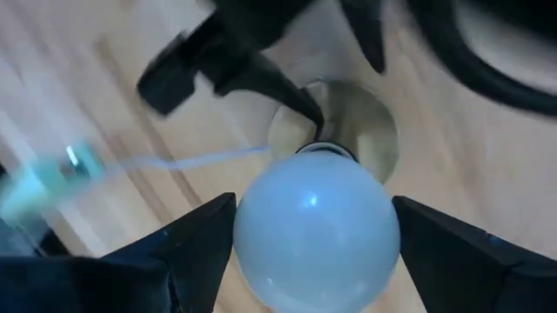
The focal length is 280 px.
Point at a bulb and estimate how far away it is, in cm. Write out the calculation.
Location: (318, 234)
Edges: (234, 232), (399, 232)
Apparent size = 399 - 234 = 165 px
Physical size ~ 5.4 cm
Distance from the camera = focal length * physical size / apparent size = 280 * 5.4 / 165 = 9.2 cm
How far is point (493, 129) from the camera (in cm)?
19.6
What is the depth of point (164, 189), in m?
0.27
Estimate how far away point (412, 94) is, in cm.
20.1
